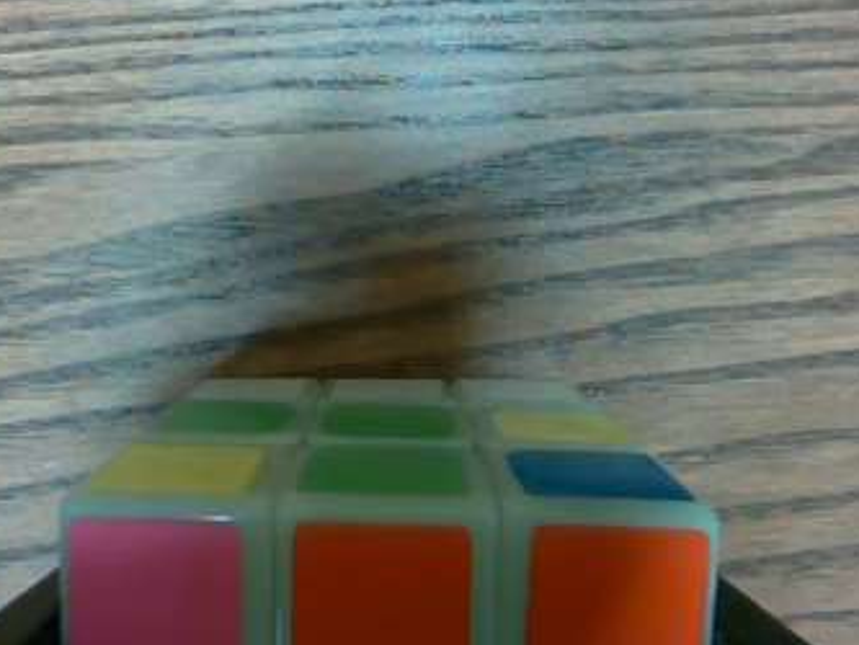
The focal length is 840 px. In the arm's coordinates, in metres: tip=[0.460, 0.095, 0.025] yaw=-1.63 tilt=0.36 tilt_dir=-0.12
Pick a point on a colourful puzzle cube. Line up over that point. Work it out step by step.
Colourful puzzle cube: at (612, 543)
Going straight down, the gripper lands at: (369, 593)
Gap right in the picture ≈ 0.019 m
Gap up in the picture ≈ 0.016 m
Picture right, in the arm's axes = (cos(yaw), sin(yaw)) = (cos(-1.63), sin(-1.63)) = (-0.059, -0.998)
Picture up, in the arm's axes = (-sin(yaw), cos(yaw)) = (0.998, -0.059)
Move = gap right * picture right + gap up * picture up = 0.019 * (-0.059, -0.998) + 0.016 * (0.998, -0.059) = (0.015, -0.020) m
Target = tip + move = (0.460, 0.095) + (0.015, -0.020) = (0.475, 0.075) m
Length of the move = sqrt(0.015^2 + (-0.020)^2) = 0.025 m
Already lined up (within 0.02 m)? 0.025 >= 0.02, so no
